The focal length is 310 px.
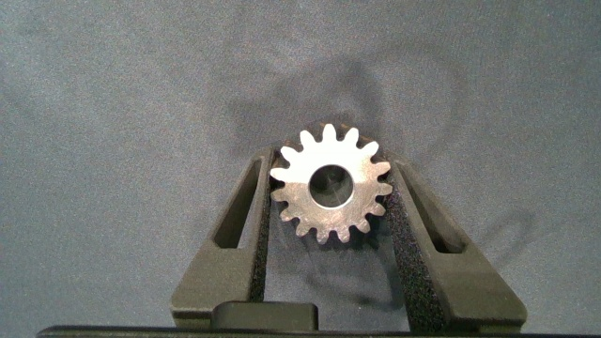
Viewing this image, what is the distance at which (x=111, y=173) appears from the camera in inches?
4.91

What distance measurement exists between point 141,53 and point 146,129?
0.095 feet

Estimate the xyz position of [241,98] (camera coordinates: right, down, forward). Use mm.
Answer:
(-23, -28, 119)

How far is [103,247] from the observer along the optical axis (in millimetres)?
131

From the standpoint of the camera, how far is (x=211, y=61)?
0.383 feet

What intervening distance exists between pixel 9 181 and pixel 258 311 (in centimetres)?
13.0

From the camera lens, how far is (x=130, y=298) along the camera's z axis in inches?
5.36

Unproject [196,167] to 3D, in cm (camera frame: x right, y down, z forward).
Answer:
(-4.2, 0.0, 12.5)

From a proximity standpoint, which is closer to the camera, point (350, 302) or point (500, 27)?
point (500, 27)

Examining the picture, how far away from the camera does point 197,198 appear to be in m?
0.127

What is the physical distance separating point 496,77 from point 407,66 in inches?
1.44

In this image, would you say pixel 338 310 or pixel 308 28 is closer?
pixel 308 28

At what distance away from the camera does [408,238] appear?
3.46 inches

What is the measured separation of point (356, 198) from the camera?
0.361 feet

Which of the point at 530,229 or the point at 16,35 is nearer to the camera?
the point at 16,35

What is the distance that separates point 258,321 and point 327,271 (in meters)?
0.080

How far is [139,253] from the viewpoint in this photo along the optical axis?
0.132 meters

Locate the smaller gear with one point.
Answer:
[328,188]
